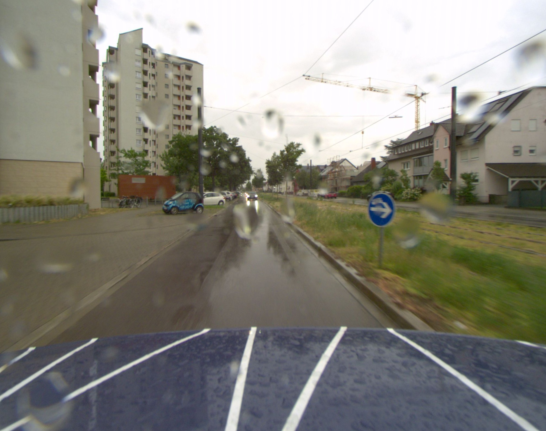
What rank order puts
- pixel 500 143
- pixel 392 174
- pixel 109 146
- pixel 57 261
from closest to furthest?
1. pixel 57 261
2. pixel 500 143
3. pixel 392 174
4. pixel 109 146

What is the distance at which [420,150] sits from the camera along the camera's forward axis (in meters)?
39.8

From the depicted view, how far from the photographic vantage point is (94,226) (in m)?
12.0

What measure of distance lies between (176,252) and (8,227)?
9.40 m

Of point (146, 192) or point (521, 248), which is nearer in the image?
point (521, 248)

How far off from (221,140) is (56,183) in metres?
18.8

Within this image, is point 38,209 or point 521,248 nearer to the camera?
point 521,248

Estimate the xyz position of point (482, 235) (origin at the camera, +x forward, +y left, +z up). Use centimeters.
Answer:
(1109, -803, -71)

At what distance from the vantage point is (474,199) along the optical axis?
98.7 feet

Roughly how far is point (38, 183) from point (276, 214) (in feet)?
47.0

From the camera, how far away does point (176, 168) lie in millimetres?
33028

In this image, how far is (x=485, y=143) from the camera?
96.6ft

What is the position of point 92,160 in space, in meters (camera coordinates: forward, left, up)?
(18.99, 13.84, 4.17)

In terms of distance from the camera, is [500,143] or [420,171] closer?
[500,143]

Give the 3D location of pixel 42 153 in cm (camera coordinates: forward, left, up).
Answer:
(1388, 1317, 350)

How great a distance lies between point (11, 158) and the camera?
43.1 ft

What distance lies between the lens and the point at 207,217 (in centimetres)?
1665

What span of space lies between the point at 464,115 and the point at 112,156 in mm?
67069

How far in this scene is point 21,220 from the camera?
11.2 m

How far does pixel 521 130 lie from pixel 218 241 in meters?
36.0

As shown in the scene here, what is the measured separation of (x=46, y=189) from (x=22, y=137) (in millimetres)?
3035

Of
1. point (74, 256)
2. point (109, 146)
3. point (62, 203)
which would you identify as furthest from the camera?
point (109, 146)

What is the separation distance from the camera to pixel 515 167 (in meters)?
29.3
